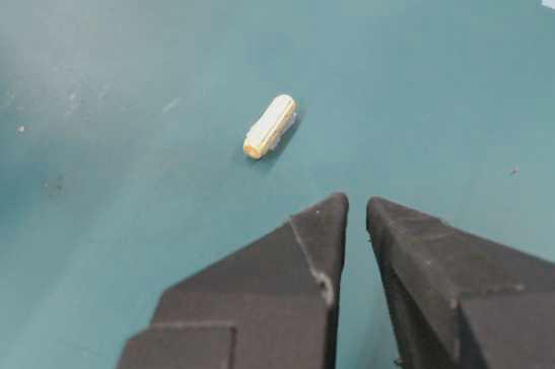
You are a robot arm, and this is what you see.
What gripper opening do I need for the rod at (269,126), in cm? Number only.
Answer: 1.1
Estimate how far from the lens the rod at (269,126) is. Use cm. Number only.
Answer: 21.8
Need to know how long the rod at (269,126) is before moving on. Use cm. Number only.
Answer: 2.5
